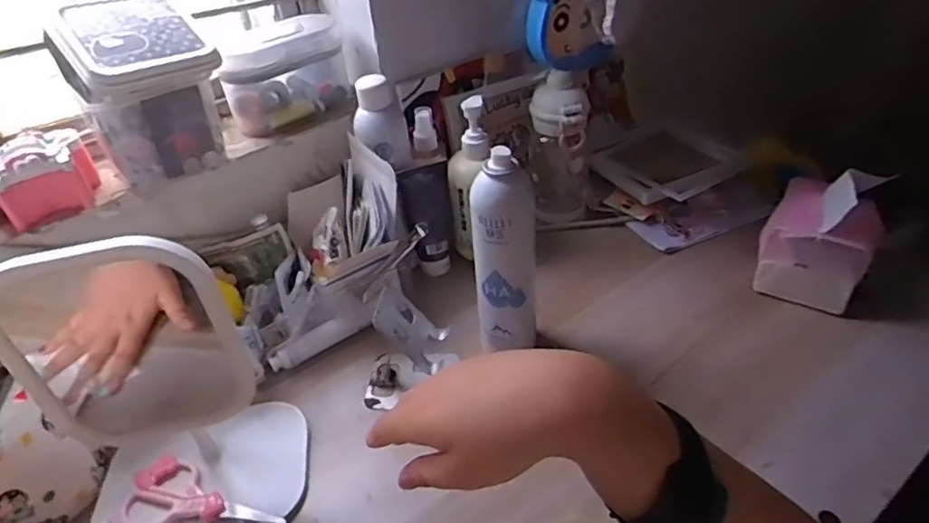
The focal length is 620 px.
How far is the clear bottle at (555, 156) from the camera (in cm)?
77.4
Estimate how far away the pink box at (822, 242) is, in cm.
64.3
